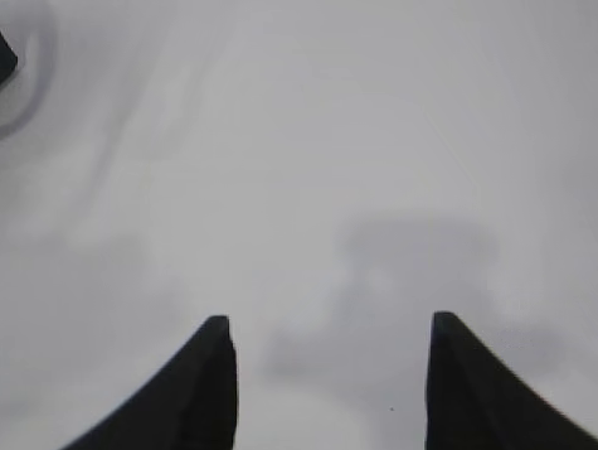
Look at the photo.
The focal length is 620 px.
Operator: Out of the spot at (20, 352) and the spot at (185, 97), which one is the farther away?
Robot: spot at (185, 97)
Operator: How far does the spot at (139, 228) lie from the point of view of this shot in meters? Digits only.
Robot: 0.432
Operator: From the camera, how far is the spot at (159, 203) in meters? Digits only.
Robot: 0.446
Operator: Looking at this photo, what's the depth of the spot at (578, 315) in meters? Digits only.
Robot: 0.400
Operator: What's the depth to the spot at (397, 398) in meters? Digits only.
Robot: 0.364
Operator: Range to the spot at (346, 322) in meters? Digits only.
Robot: 0.393
